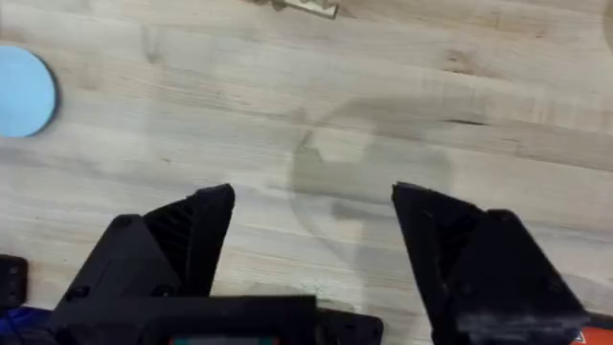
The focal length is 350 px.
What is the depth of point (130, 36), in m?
0.441
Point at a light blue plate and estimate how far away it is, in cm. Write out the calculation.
Location: (26, 80)
Edge pixels: (28, 52), (28, 134)
Size in pixels = 134 − 52 = 82 px
Actual size ≈ 10.4 cm
Distance from the camera = focal length × actual size ÷ size in pixels = 350 × 10.4 ÷ 82 = 44.4 cm
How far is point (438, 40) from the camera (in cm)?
42.9
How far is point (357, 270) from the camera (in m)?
0.469
